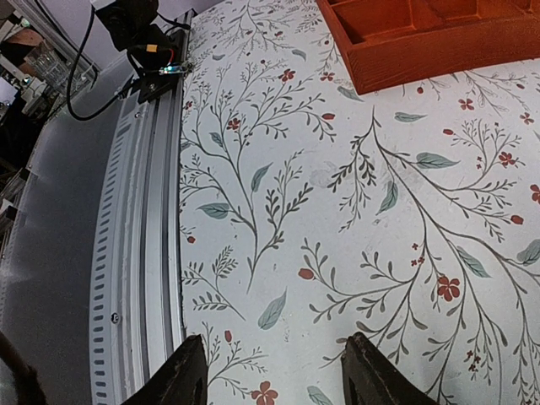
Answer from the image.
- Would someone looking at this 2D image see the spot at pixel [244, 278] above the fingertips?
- yes
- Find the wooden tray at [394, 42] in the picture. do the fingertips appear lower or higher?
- lower
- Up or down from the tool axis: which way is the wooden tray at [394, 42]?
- up
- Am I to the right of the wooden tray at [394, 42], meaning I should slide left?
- no
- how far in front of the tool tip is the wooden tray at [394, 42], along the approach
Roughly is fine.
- 6in
